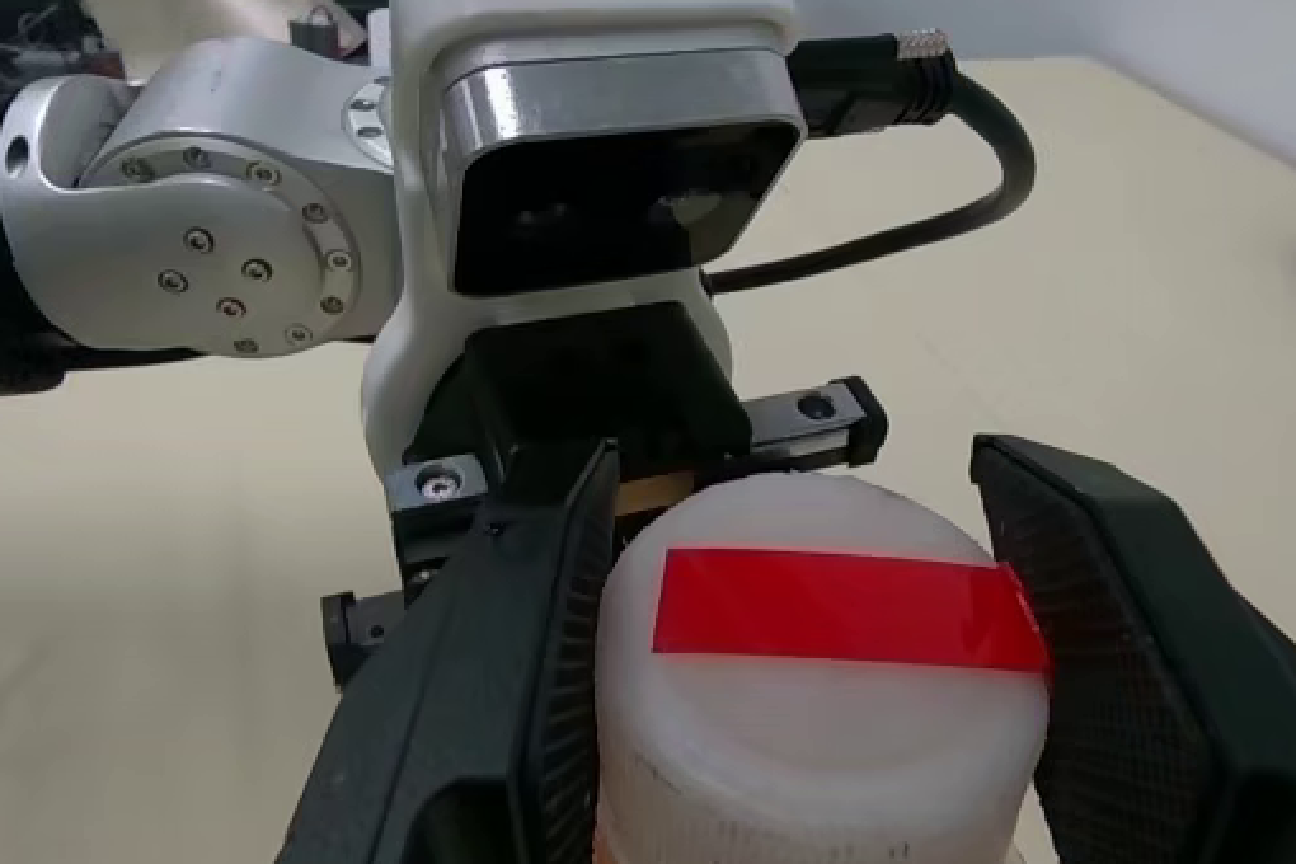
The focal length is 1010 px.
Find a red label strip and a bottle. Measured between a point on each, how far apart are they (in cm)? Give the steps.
Red label strip: at (728, 600), depth: about 8.0 cm
Bottle: at (824, 664), depth: about 7.7 cm
Gap in the image plane: about 0.8 cm
Depth gap = 8.0 - 7.7 = 0.3 cm
Distance = sqrt(gap in the image plane^2 + depth gap^2) = sqrt(0.8^2 + 0.3^2) = 0.9 cm
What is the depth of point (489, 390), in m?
0.149
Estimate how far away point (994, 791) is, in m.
0.075
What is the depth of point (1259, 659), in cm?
6.5
